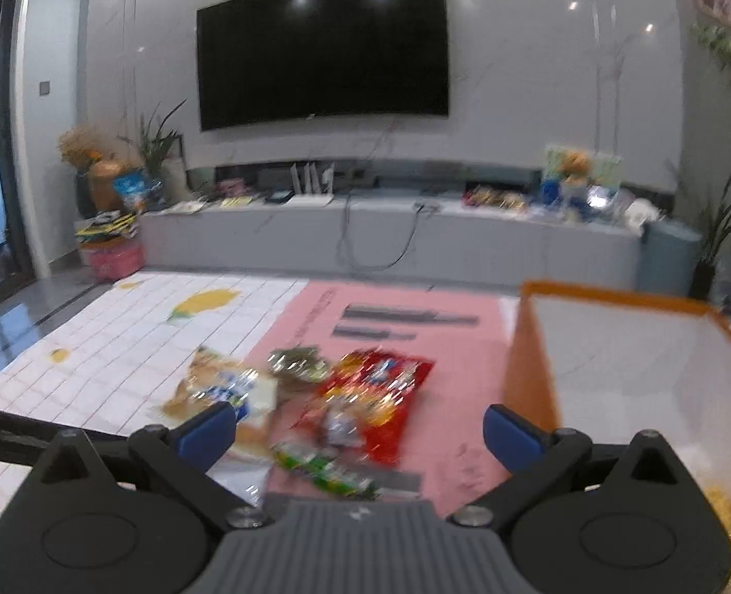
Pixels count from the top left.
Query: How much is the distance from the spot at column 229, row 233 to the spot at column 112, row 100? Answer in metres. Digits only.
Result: 1.32
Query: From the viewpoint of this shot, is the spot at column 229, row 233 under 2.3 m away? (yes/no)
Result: yes
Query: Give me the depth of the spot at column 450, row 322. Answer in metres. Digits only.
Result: 0.48
